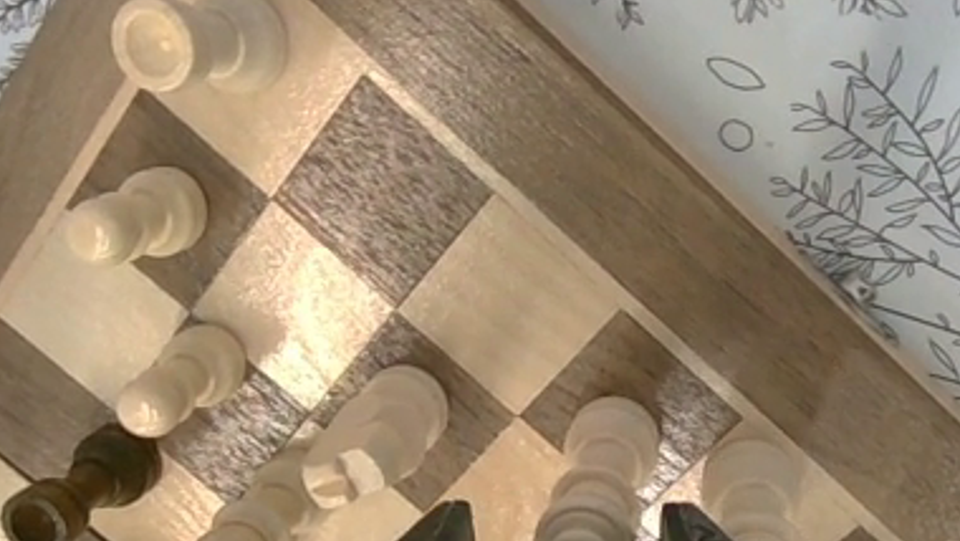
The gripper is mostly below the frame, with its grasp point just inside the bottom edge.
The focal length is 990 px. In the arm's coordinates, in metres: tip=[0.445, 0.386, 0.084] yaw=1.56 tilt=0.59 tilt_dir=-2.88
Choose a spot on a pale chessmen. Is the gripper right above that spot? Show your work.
Pale chessmen: pixel (587, 534)
Going straight down, the gripper lands at: (559, 528)
Offset right in the image: about 0.005 m
Offset up in the image: about 0.003 m
Image right, in the arm's axes = (cos(yaw), sin(yaw)) = (cos(1.56), sin(1.56)) = (0.011, 1.000)
Image up, in the arm's axes = (-sin(yaw), cos(yaw)) = (-1.000, 0.011)
Move = offset right * image right + offset up * image up = 0.005 * (0.011, 1.000) + 0.003 * (-1.000, 0.011) = (-0.003, 0.005) m
New position = tip + move = (0.445, 0.386) + (-0.003, 0.005) = (0.442, 0.391) m
Distance to move = sqrt((-0.003)^2 + 0.005^2) = 0.006 m
Lined up (within 0.02 m)? 0.006 < 0.02, so yes
